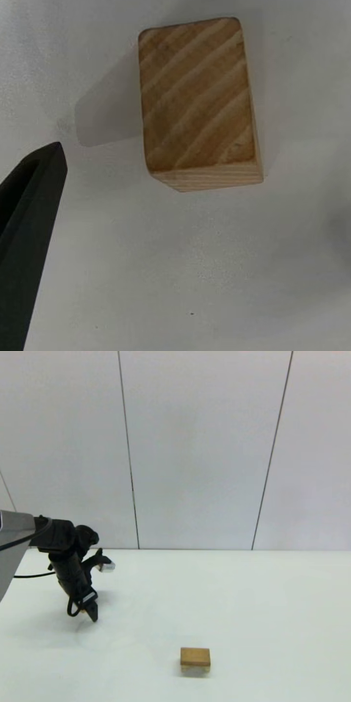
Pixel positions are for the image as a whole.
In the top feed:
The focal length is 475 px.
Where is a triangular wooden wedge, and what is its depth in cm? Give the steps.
Pixel: (199, 103)
Edges: (142, 114), (252, 98)
Size in pixels = sqrt((252 - 142)^2 + (114 - 98)^2) = 111 px
Actual size: about 2.5 cm
Depth = focal length * actual size / size in pixels = 475 * 2.5 / 111 = 10.7 cm
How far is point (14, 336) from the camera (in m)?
0.086
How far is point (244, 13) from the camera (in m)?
0.109
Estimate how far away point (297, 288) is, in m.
0.161
